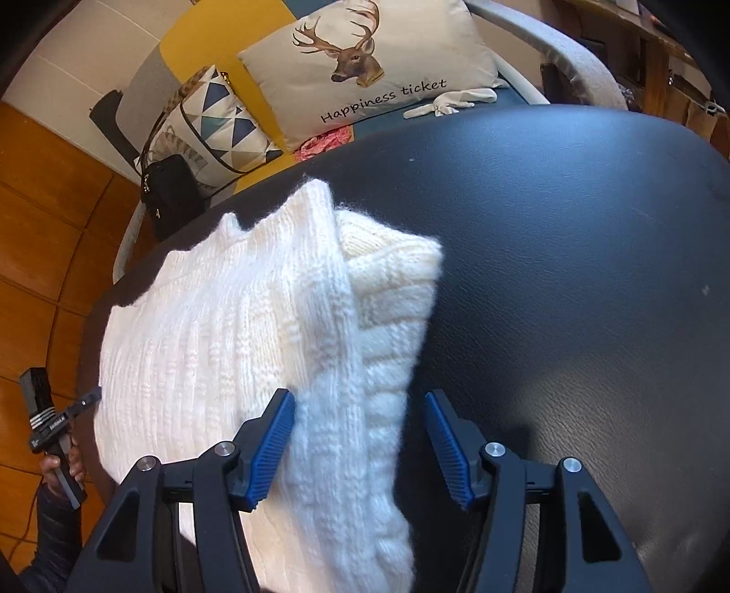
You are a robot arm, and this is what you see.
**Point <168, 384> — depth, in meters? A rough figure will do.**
0.16

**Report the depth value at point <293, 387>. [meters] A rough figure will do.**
0.12

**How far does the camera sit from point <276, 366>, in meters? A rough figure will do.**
0.12

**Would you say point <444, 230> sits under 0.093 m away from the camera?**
No

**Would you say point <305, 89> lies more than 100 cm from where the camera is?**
No

